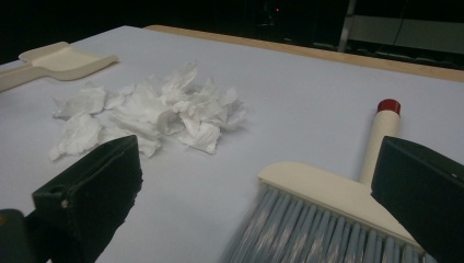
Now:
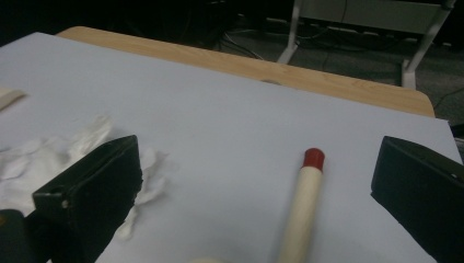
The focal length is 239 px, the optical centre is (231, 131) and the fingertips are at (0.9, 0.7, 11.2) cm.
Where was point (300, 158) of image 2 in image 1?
[372, 112]
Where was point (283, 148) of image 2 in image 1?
[354, 104]
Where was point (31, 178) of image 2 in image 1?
[129, 107]
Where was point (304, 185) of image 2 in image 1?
[382, 124]
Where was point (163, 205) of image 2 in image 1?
[241, 135]
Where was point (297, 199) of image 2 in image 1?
[374, 134]
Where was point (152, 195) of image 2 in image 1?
[234, 124]
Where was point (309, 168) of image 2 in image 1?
[386, 111]
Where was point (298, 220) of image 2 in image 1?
[377, 147]
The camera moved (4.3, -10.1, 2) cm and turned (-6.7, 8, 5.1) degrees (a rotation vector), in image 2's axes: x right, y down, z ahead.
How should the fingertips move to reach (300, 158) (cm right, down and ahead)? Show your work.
Same point in image 1: (372, 112)
Lens distortion: small
Without the rotation = (372, 112) rotated by (6.7, -8, -5.1) degrees = (329, 75)
Parallax in y = 75 - 158 = -83 px
Pixels from centre = 75 - 131 = -56 px
Depth = (focal length × move down - pixels from centre × move ahead) / parallax = (239 × (-10.1) - (-56) × 2) / (-83) = (-2413.9 - (-112)) / (-83) = -2301.9 / (-83) = 27.7 cm
Right of the camera = (x - centre x) × depth / focal length = (300 - 231) × 27.7 / 239 = 8.0 cm
Down from the camera = (y - centre y) × depth / focal length = (158 - 131) × 27.7 / 239 = 3.1 cm
Offset = (right, down, depth) - fingertips = (8.0, 3.1, 27.7) - (0.9, 0.7, 11.2) = (7.1, 2.4, 16.5) cm
Would closing now pinch that exact spot? no
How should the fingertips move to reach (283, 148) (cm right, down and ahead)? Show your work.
Same point in image 1: (354, 104)
Lens distortion: small
Without the rotation = (354, 104) rotated by (6.7, -8, -5.1) degrees = (313, 69)
Parallax in y = 69 - 148 = -79 px
Pixels from centre = 69 - 131 = -62 px
Depth = (focal length × move down - pixels from centre × move ahead) / parallax = (239 × (-10.1) - (-62) × 2) / (-79) = (-2413.9 - (-124)) / (-79) = -2289.9 / (-79) = 29.0 cm
Right of the camera = (x - centre x) × depth / focal length = (283 - 231) × 29.0 / 239 = 6.3 cm
Down from the camera = (y - centre y) × depth / focal length = (148 - 131) × 29.0 / 239 = 2.1 cm
Offset = (right, down, depth) - fingertips = (6.3, 2.1, 29.0) - (0.9, 0.7, 11.2) = (5.4, 1.4, 17.8) cm
Would closing now pinch that exact spot? no
